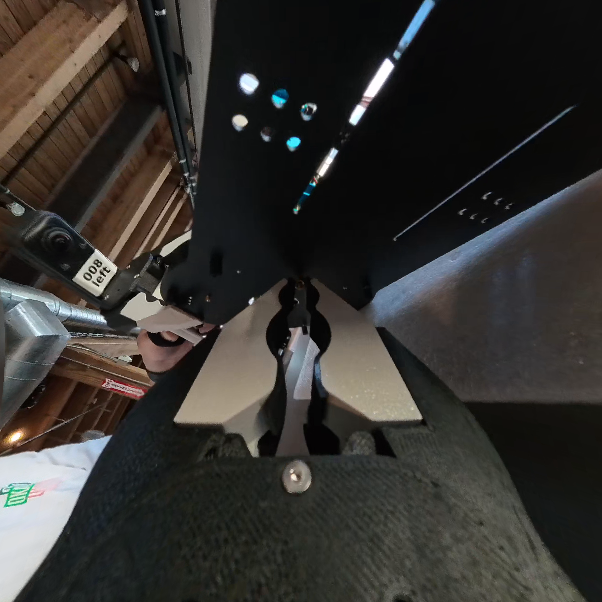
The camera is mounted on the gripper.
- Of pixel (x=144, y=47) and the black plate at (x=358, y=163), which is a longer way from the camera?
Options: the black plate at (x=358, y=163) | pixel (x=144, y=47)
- pixel (x=144, y=47)
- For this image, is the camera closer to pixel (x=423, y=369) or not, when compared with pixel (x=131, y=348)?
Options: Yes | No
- Yes
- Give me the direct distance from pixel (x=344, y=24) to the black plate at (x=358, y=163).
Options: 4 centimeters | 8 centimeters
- 4 centimeters
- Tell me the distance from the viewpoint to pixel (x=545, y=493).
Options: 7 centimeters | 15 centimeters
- 7 centimeters
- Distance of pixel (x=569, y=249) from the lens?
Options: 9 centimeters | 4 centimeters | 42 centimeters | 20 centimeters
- 9 centimeters
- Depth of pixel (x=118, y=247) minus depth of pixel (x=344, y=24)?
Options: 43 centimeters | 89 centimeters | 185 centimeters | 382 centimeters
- 382 centimeters
